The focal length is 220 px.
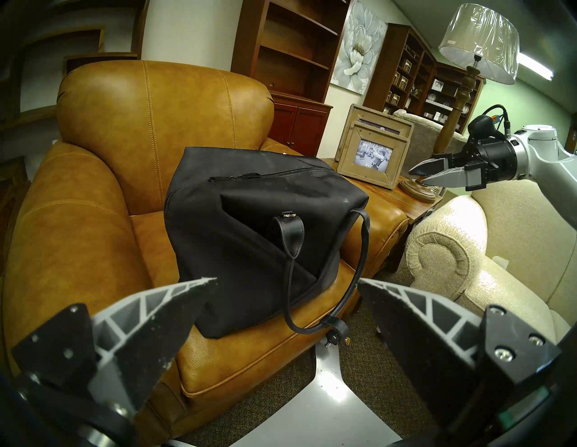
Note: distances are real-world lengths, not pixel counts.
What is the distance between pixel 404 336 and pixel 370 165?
1.06 metres

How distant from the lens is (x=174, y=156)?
0.68 meters

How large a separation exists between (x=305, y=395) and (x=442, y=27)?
4.33m

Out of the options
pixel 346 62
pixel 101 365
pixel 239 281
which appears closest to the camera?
pixel 101 365

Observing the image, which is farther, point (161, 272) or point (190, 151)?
point (161, 272)

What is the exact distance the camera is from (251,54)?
141.3 centimetres

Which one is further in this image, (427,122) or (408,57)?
(408,57)

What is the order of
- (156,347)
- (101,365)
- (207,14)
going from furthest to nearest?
(207,14) → (156,347) → (101,365)

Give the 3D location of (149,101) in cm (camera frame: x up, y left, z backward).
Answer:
(37.3, 42.4, -60.5)

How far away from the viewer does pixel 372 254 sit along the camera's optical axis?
25.36 inches

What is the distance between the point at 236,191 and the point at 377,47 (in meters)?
3.45

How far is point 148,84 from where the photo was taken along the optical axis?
599 millimetres

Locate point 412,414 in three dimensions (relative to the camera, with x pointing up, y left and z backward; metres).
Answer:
(-0.789, -0.514, -0.721)

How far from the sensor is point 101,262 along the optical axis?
0.951 feet

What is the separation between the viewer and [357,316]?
1.10 m

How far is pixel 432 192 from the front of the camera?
42.40 inches

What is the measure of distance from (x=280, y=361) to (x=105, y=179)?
24.50 inches

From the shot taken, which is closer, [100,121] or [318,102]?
[100,121]

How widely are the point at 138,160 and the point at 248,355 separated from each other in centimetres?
62.2

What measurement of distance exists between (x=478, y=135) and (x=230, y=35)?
1898mm

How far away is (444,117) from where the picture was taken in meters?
3.63

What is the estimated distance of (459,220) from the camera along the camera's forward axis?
739mm

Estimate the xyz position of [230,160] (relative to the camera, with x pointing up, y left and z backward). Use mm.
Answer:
(112, 102, -389)
